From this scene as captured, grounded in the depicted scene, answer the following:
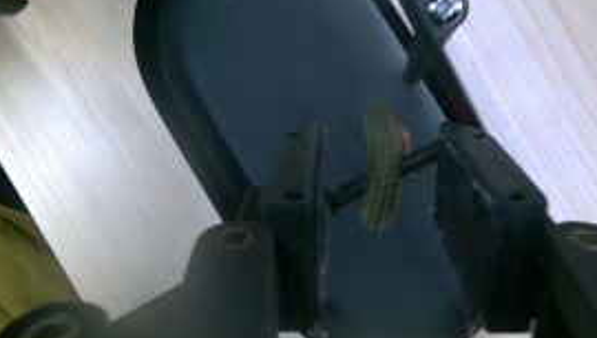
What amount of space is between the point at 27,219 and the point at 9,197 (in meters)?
0.025

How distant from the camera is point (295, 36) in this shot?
0.999 feet

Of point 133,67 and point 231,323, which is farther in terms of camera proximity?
point 133,67

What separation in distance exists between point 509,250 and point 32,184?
353 mm

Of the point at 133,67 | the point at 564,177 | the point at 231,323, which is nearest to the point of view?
the point at 231,323

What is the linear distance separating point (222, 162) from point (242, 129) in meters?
0.026

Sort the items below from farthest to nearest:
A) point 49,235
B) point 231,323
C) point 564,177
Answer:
point 49,235
point 564,177
point 231,323

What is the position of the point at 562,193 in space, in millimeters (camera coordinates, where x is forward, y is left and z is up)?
(288, -165, -15)

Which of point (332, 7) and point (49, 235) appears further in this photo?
point (49, 235)

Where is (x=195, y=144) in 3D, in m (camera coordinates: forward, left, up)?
(0.322, 0.066, 0.017)

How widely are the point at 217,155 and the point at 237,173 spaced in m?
0.018

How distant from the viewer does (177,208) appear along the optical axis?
13.17 inches

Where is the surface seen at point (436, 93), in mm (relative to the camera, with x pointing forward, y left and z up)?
(289, -86, 47)

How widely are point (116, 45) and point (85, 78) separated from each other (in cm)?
3.2

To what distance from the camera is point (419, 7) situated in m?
0.115

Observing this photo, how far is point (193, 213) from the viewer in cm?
33.3

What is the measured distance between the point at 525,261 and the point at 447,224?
22mm

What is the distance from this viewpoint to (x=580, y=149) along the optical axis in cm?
28.2

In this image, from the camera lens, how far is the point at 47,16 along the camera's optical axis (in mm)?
336

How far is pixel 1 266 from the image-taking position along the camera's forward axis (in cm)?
40.1

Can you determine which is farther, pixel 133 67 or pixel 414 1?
pixel 133 67

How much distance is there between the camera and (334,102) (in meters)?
0.304

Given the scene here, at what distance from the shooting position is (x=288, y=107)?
310mm
